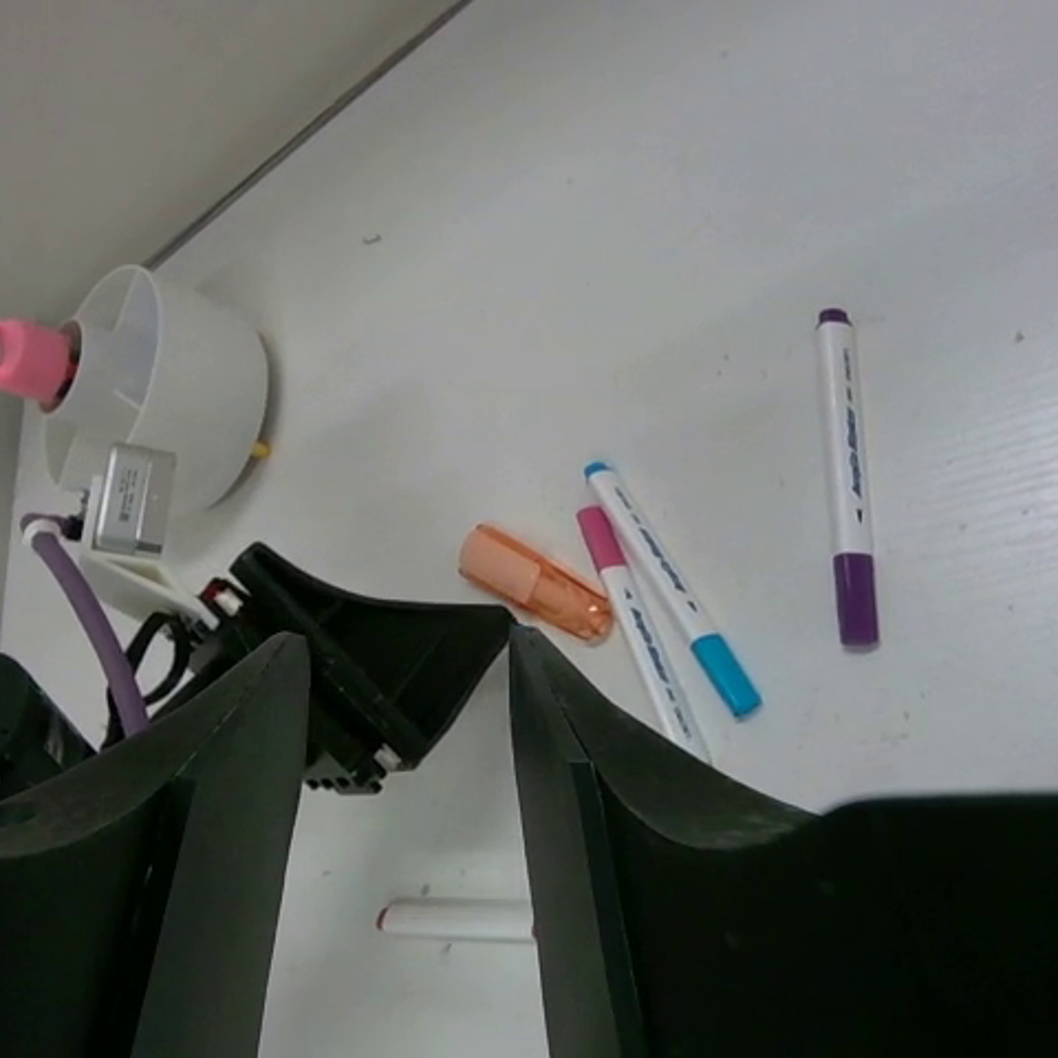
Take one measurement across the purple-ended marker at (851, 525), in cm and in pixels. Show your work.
Real size ≈ 12.6 cm
Edge pixels: (835, 308), (860, 647)
Size in the image = √((860 - 835)² + (647 - 308)²) = 340 px
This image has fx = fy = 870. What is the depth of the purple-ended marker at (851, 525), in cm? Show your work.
Depth = focal length · real size / size in the image = 870 · 12.6 / 340 = 32.2 cm
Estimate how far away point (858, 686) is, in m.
0.29
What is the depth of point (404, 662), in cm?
33.8
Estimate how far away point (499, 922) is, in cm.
37.3
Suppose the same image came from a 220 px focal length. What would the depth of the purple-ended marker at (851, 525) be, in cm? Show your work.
Depth = focal length · real size / size in the image = 220 · 12.6 / 340 = 8.2 cm
